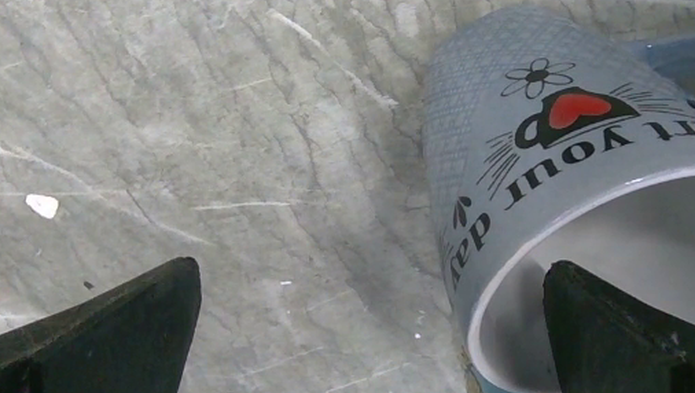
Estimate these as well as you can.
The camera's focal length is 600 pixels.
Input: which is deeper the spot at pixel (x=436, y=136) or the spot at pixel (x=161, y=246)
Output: the spot at pixel (x=161, y=246)
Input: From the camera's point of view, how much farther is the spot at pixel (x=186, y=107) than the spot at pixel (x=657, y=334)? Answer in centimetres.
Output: 10.1 centimeters
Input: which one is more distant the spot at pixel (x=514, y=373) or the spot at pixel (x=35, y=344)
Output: the spot at pixel (x=514, y=373)
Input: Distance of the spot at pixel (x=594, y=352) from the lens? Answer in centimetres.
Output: 10.9 centimeters
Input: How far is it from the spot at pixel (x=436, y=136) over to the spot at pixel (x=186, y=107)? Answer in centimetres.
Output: 8.3 centimeters
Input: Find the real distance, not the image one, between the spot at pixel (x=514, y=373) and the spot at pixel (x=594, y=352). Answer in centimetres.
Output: 3.3 centimeters
